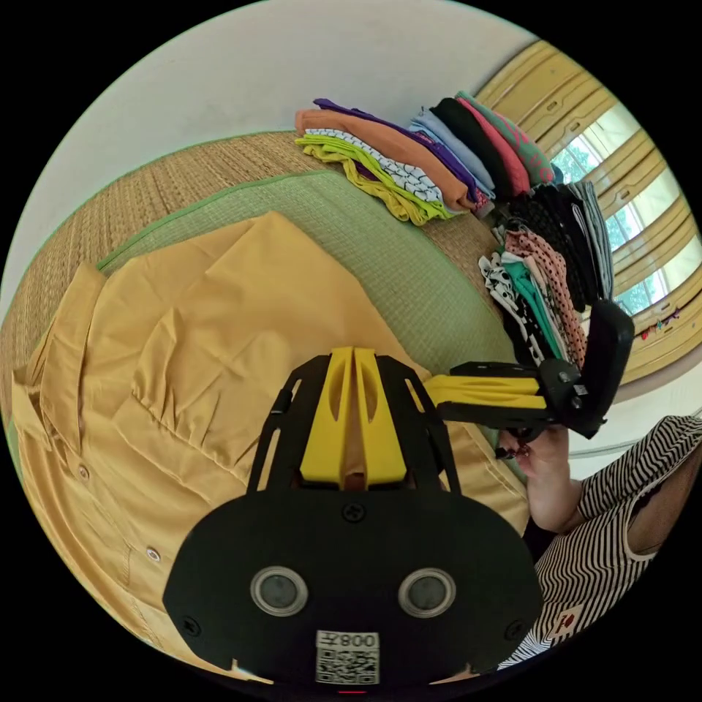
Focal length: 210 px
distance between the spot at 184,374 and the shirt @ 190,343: 1.2 inches
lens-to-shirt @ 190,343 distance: 6.1 inches
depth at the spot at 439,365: 11.1 inches
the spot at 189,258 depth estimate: 6.4 inches
